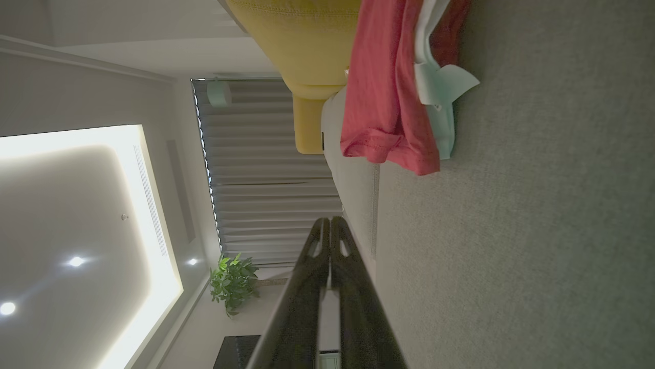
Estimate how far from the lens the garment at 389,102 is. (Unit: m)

0.19

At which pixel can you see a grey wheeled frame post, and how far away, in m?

Can't see any grey wheeled frame post

